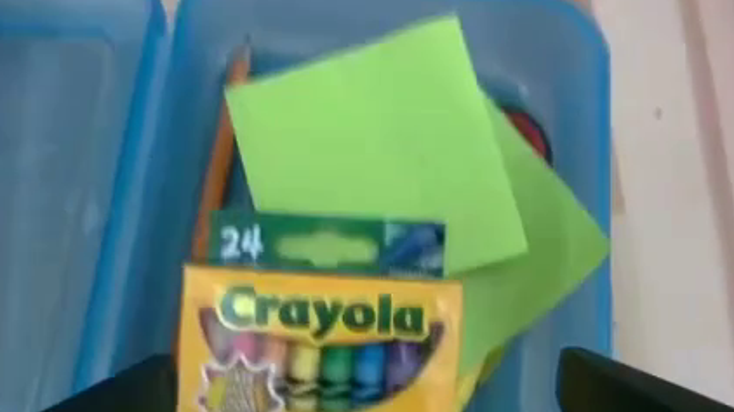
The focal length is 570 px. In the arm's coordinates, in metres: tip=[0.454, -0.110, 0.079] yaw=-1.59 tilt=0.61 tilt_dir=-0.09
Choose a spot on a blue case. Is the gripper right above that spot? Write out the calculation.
Blue case: pixel (576, 65)
Going straight down, the gripper lands at: (356, 384)
Gap right in the image ~ 0.075 m
Gap up in the image ~ 0.100 m
Image right, in the arm's axes = (cos(yaw), sin(yaw)) = (cos(-1.59), sin(-1.59)) = (-0.019, -1.000)
Image up, in the arm's axes = (-sin(yaw), cos(yaw)) = (1.000, -0.019)
Move = gap right * image right + gap up * image up = 0.075 * (-0.019, -1.000) + 0.100 * (1.000, -0.019) = (0.099, -0.077) m
New position = tip + move = (0.454, -0.110) + (0.099, -0.077) = (0.553, -0.187) m
Length of the move = sqrt(0.099**2 + (-0.077)**2) = 0.125 m
Lined up (within 0.02 m)? 0.125 >= 0.02, so no
